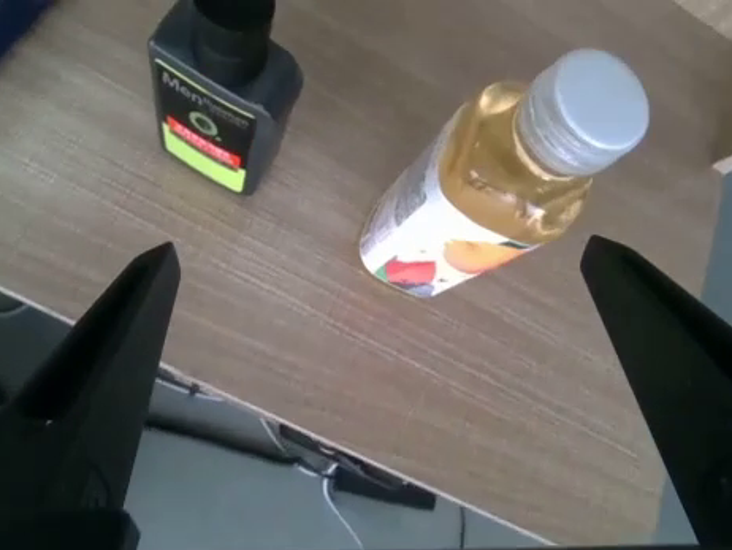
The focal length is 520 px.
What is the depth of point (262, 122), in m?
0.231
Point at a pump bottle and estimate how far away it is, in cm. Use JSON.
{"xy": [221, 87], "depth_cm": 22.0}
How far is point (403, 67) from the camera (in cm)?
36.5
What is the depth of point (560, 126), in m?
0.152
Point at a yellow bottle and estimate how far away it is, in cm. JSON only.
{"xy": [514, 181], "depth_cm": 17.8}
